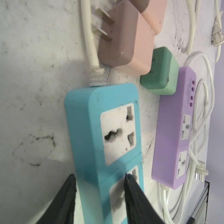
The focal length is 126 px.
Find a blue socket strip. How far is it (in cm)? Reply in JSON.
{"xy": [100, 136], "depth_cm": 7.7}
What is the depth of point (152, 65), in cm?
14.2
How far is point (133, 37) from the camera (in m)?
0.096
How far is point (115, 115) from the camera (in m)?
0.085
